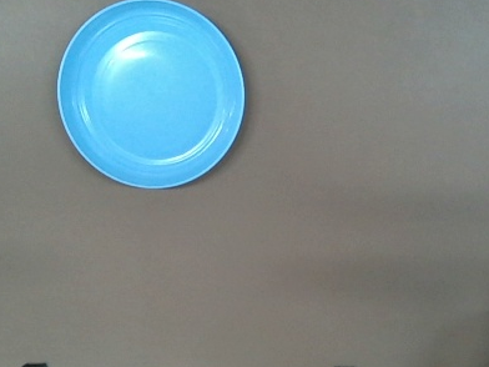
Question: From this view, does the blue plate seen at column 151, row 81 appear wider than 30 centimetres?
A: Yes B: No
Answer: B

Question: To be centred horizontally in the shot, must the blue plate seen at column 151, row 81 move to the right or to the left?
A: right B: left
Answer: A

